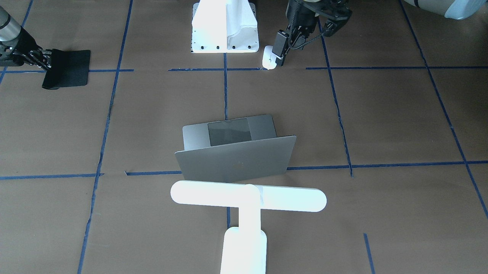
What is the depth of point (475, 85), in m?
1.02
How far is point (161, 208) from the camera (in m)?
0.78
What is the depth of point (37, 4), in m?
1.09
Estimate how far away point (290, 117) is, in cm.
92.5
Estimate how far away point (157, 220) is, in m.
0.77
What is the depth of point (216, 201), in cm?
46.2
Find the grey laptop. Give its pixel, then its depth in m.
(244, 149), 0.665 m
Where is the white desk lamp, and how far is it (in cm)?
(244, 248), 42.2 cm
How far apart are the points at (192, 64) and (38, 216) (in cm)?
69.0
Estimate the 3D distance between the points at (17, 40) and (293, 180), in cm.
92.3
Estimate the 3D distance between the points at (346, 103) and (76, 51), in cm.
103.4
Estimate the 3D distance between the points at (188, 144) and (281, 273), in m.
0.47
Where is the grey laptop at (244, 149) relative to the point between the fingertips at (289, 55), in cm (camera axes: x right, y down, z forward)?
-11.9, 24.8, -3.5
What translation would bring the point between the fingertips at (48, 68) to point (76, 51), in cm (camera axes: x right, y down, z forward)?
5.7, -8.3, 6.6
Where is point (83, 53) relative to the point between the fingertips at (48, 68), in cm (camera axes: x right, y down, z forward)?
8.3, -7.4, 6.4
